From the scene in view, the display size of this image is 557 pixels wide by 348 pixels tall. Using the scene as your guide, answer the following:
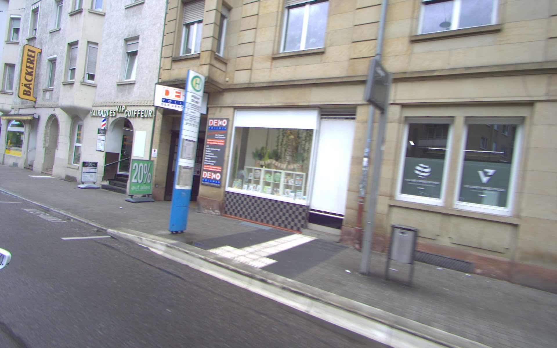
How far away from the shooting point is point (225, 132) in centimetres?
922

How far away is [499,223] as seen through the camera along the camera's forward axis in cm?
558

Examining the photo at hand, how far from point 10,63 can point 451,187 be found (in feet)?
86.3

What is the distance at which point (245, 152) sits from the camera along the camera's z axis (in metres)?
11.1

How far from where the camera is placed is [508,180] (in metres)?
5.79

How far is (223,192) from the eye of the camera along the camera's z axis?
9195mm

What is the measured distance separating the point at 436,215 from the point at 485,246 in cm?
102

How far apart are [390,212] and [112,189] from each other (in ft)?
37.0

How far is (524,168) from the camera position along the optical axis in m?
5.44

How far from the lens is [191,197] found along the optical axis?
6.56m

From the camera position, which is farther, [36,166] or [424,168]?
[36,166]

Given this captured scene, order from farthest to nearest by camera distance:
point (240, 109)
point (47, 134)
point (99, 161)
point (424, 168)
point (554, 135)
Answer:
point (47, 134)
point (99, 161)
point (240, 109)
point (424, 168)
point (554, 135)

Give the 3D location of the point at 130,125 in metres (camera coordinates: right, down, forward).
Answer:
(-7.11, -2.57, 13.61)

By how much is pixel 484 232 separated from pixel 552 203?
1.16 metres

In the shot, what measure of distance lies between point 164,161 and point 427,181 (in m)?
9.26

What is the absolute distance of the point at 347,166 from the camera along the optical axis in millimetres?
7419

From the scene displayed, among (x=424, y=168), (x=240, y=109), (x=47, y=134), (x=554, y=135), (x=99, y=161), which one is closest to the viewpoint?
(x=554, y=135)

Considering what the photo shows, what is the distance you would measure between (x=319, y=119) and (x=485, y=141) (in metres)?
6.29

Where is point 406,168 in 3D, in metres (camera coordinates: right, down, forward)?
(3.00, -0.30, 6.76)

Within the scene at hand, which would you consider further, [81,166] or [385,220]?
[81,166]

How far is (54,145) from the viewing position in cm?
1644

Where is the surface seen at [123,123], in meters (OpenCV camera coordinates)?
(-7.29, -2.63, 13.34)

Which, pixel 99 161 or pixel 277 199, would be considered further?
pixel 99 161
